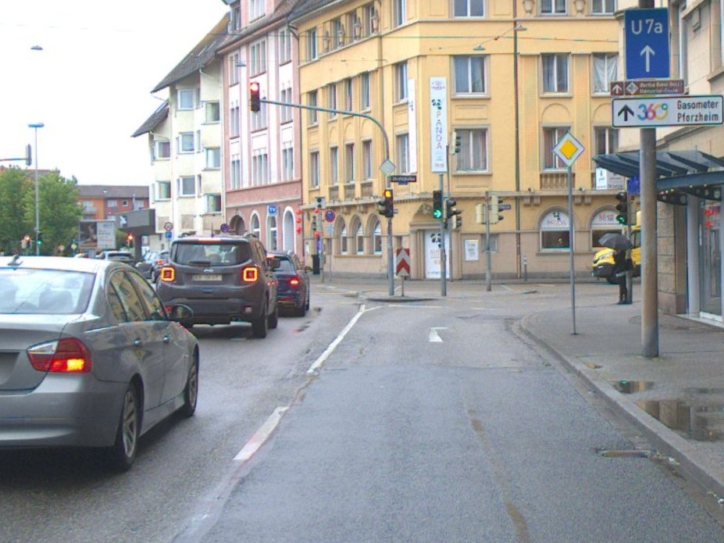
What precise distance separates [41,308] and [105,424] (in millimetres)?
1048

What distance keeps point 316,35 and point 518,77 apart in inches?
678

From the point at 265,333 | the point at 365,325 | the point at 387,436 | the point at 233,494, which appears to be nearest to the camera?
the point at 233,494

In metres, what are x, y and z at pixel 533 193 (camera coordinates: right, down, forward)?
(7.71, -3.37, 56.52)

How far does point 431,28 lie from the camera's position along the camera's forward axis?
5683cm

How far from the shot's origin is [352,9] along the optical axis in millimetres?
64220

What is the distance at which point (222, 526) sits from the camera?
23.8 ft

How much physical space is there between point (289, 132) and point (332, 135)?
7.80 metres

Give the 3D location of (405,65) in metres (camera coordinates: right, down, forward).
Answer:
(2.05, -9.18, 59.00)

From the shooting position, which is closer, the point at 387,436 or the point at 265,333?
the point at 387,436

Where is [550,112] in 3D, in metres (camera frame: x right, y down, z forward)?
(8.51, -6.89, 56.51)

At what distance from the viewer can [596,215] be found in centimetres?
5700

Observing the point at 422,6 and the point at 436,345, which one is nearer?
the point at 436,345

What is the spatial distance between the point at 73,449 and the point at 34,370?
1.69 feet

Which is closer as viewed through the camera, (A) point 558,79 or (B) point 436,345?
(B) point 436,345

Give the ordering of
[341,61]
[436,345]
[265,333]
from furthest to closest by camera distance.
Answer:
1. [341,61]
2. [265,333]
3. [436,345]

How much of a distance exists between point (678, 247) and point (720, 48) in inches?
196

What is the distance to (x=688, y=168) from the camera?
72.3ft

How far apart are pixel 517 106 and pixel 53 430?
50.4 meters

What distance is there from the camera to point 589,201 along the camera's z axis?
2226 inches

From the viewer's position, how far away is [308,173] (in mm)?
71281

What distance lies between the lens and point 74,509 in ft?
26.3

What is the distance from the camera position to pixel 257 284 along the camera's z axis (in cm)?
2107
